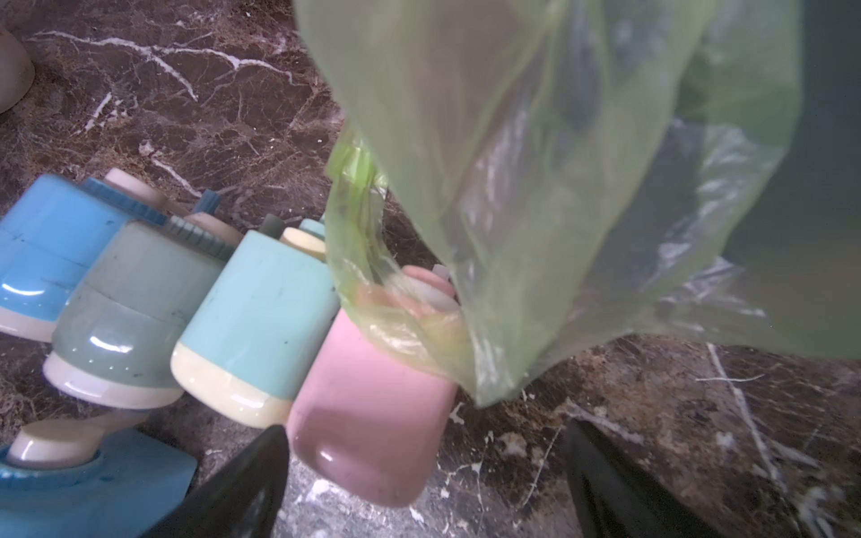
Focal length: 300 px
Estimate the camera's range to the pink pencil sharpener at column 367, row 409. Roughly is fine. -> 10 cm
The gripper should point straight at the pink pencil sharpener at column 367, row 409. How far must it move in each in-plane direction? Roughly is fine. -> 2 cm left; 0 cm up
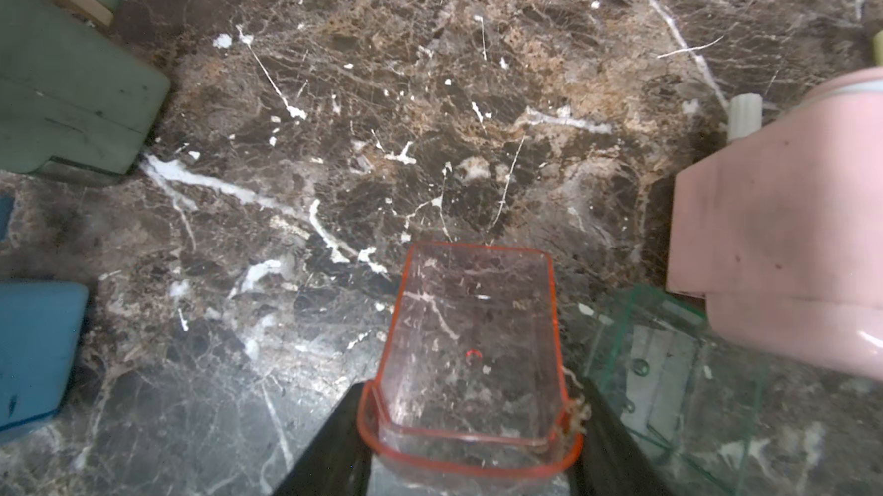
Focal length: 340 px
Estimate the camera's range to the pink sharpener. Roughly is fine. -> 8 cm
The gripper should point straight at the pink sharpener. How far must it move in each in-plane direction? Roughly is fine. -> 8 cm right; 5 cm up
